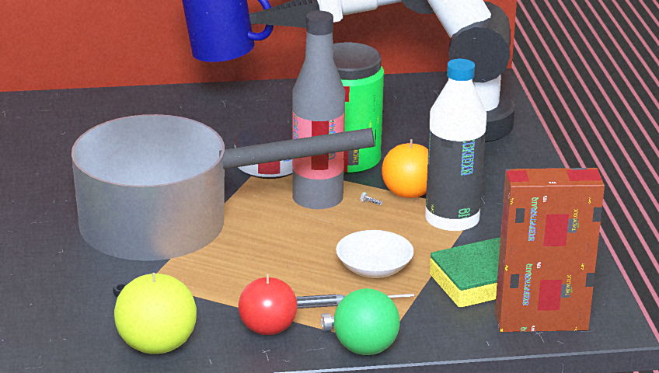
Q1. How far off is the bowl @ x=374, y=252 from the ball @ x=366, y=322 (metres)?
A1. approximately 0.21 meters

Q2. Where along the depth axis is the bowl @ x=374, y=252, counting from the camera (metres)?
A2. approximately 1.79 meters

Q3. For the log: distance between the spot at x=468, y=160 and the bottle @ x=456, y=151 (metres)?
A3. approximately 0.02 meters

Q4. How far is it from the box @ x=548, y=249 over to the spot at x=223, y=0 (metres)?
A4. approximately 0.57 meters

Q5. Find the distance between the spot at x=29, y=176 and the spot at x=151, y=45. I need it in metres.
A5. approximately 0.32 meters

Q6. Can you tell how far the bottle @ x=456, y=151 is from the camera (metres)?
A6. approximately 1.79 meters

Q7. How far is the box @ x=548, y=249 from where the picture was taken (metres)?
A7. approximately 1.62 meters

